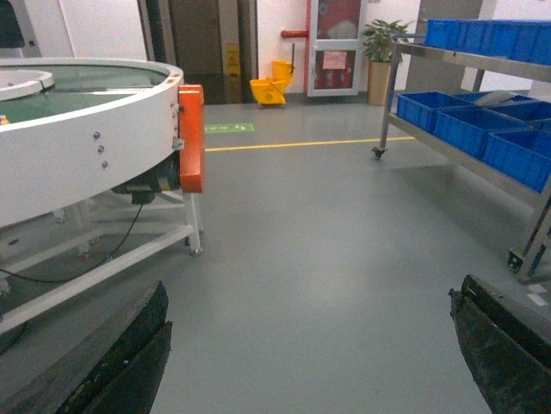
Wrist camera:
**What's the distance to point 494,59 from the camera position? Measure in feet. A rough figure will do. Don't use digits.**
five feet

**Point 205,247 — depth? Measure in feet. A rough figure will do. Don't use digits.**
six feet

**Is it point 154,286 or point 473,133 that's farther from the camera?**
point 473,133

**I want to know how far point 160,134 is from the camera. Measure in feet. A rough figure will do. Don't use digits.**
four feet

